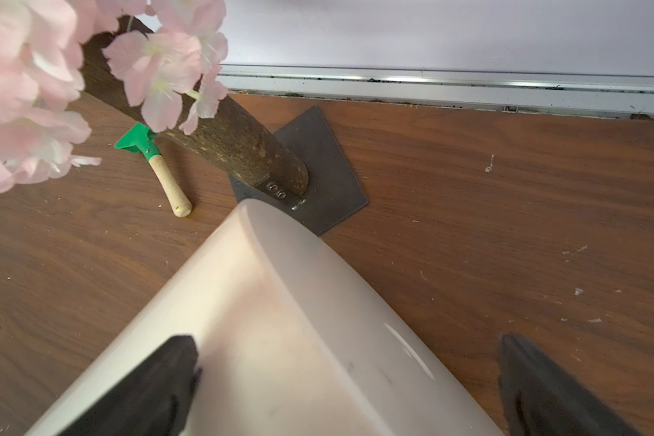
How far left or right should I steer the arm to line up with the dark base plate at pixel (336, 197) (centimeters)? Reply in plain English. It's 0.3 centimetres to the right.
From this vantage point, how far off is the dark base plate (centimeters)? Reply in plain English. Close to 37.2 centimetres.
